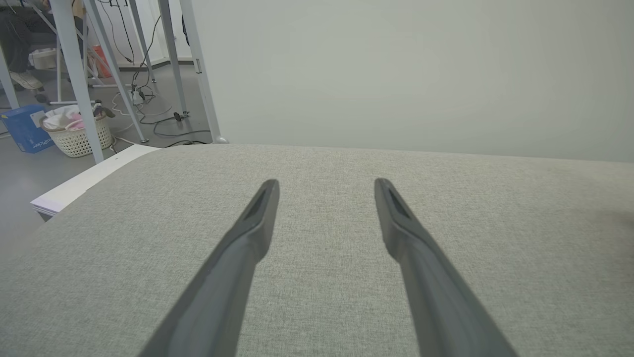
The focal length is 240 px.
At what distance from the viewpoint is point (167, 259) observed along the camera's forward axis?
22.1 cm

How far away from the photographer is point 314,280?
0.201 m

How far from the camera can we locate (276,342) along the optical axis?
16.5 centimetres

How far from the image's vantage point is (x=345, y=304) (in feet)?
0.610

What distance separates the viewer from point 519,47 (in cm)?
47.1

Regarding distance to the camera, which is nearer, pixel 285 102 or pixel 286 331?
pixel 286 331

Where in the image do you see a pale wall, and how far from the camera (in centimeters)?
[421,75], 52.8 centimeters

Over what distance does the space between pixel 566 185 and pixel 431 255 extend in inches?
15.84

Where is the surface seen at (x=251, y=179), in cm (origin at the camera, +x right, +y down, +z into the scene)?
(-8.6, 1.1, 32.0)

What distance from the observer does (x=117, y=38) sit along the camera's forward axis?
2.115 m

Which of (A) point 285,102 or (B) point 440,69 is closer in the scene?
(B) point 440,69

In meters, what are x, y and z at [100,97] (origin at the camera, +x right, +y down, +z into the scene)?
(-1.656, -0.568, 1.789)

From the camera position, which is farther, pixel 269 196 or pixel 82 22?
pixel 82 22

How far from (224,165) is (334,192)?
6.79 inches

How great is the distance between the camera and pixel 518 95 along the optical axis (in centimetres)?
52.4

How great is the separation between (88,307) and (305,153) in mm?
300

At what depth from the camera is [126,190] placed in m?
0.314

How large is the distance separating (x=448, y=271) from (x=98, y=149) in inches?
47.73
